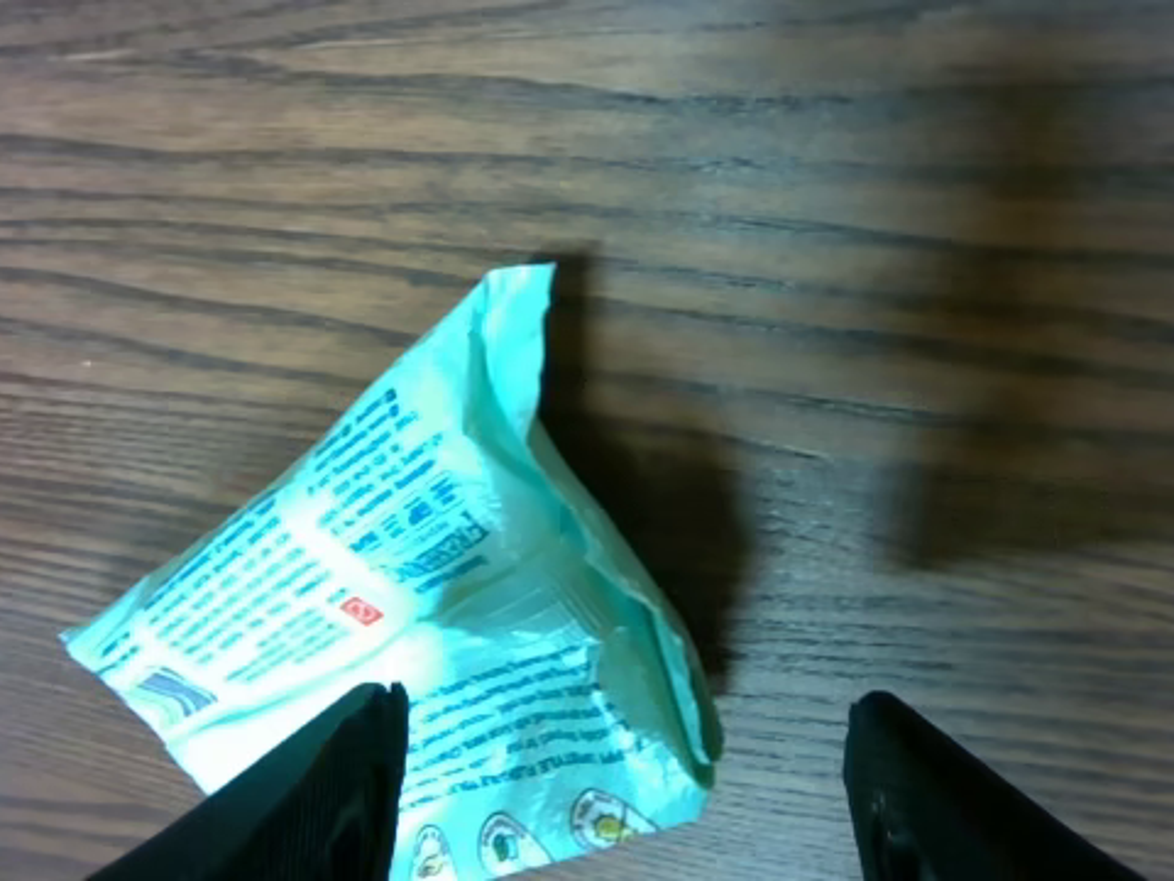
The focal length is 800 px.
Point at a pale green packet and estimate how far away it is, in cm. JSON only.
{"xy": [424, 566], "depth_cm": 10.4}
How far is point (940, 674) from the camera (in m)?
0.115
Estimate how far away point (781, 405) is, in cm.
10.5
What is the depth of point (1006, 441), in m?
0.099
